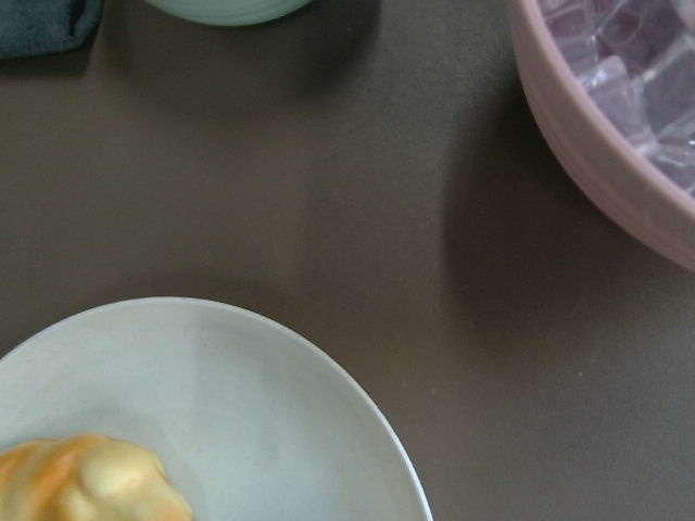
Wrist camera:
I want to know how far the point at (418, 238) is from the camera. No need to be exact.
19 cm
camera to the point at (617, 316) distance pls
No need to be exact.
18 cm
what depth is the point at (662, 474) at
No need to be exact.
17 cm
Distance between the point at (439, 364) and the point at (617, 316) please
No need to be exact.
6 cm
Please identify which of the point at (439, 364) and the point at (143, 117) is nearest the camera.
The point at (439, 364)
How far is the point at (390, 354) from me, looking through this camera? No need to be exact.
19 cm
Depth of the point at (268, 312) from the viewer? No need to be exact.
20 cm
